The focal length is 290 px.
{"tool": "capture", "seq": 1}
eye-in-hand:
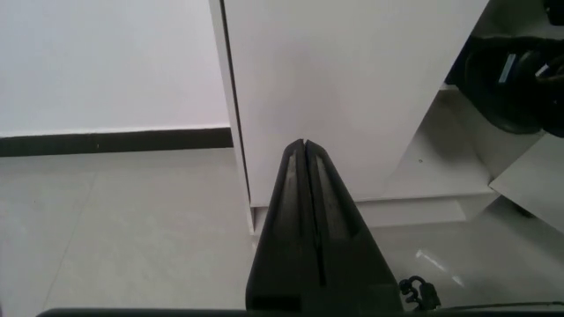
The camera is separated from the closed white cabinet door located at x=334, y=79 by 27.8 cm.
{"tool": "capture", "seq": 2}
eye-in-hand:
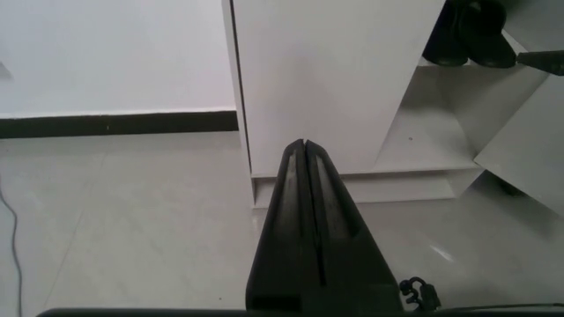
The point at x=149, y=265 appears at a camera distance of 50.7 cm.
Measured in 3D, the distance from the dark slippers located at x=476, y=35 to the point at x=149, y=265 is 64.1 cm.
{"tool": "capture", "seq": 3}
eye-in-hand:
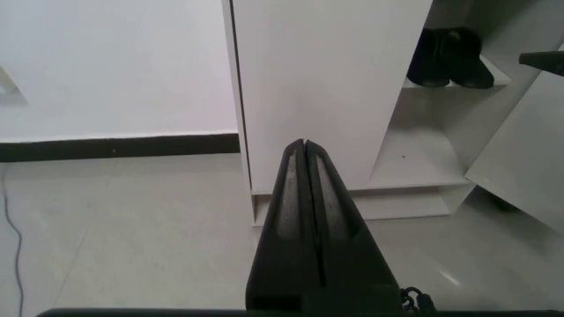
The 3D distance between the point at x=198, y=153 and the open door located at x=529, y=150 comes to 62.8 cm.
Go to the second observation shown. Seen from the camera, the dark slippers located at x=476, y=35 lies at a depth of 41.2 cm.
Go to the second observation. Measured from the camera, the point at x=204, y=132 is 67.5 cm away.
